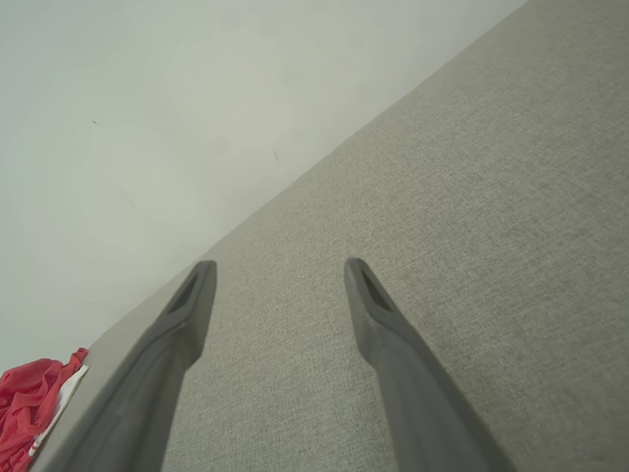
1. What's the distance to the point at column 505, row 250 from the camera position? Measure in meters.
0.17
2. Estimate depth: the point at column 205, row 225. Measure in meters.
0.64
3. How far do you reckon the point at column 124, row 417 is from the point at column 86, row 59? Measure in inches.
24
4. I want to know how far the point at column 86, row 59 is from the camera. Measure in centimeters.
47
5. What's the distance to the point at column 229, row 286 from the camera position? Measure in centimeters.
32
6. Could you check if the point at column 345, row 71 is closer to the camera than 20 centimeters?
no
